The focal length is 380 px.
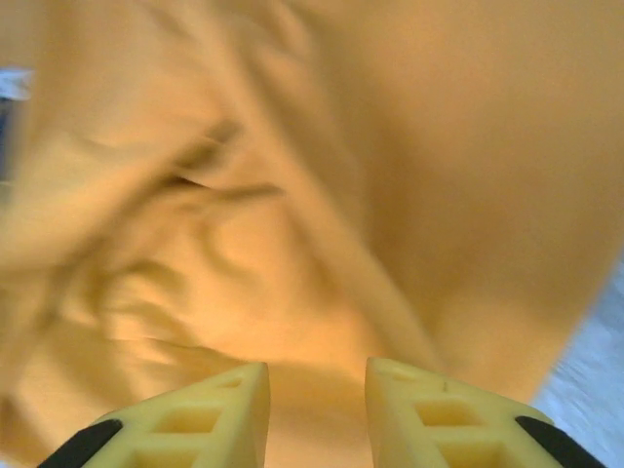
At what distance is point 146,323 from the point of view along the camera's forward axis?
0.17 metres

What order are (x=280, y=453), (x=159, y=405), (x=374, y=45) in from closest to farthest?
(x=159, y=405), (x=280, y=453), (x=374, y=45)

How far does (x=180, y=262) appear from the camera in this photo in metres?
0.17

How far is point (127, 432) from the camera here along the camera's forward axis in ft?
0.20

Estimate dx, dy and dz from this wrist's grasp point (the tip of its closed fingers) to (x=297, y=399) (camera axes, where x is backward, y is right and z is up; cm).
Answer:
(-6.6, -0.8, -3.4)

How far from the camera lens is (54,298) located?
0.17m

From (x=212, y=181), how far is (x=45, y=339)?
103 mm

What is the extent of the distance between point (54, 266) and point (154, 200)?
0.179 feet

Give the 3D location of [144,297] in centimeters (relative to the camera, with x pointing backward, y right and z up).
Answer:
(-17.1, -7.6, -2.9)

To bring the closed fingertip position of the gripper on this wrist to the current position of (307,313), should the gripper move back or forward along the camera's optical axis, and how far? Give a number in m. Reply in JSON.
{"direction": "forward", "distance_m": 0.067}

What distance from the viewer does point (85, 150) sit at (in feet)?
0.57

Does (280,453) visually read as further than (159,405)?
Yes

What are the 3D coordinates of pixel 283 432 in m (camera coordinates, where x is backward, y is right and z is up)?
(-0.158, -0.013, -0.082)

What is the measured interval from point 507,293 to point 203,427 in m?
0.15

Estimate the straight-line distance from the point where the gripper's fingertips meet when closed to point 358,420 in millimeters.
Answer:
78

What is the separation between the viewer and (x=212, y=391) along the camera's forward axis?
2.94 inches

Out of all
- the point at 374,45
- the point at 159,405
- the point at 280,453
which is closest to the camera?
the point at 159,405

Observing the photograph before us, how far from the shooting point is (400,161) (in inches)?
7.14

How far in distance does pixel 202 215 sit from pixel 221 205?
0.034ft

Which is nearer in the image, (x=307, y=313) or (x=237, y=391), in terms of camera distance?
(x=237, y=391)

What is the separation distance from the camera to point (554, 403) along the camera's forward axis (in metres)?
0.17

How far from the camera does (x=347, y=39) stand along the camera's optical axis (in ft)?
0.62

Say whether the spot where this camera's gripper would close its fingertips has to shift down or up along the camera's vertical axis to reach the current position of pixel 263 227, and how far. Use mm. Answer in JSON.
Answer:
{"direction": "up", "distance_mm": 38}

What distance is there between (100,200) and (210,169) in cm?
4.9

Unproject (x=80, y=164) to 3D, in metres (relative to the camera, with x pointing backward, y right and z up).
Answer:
(-0.170, -0.105, 0.032)

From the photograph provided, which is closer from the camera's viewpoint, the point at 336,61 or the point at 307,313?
the point at 307,313

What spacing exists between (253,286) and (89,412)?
0.09m
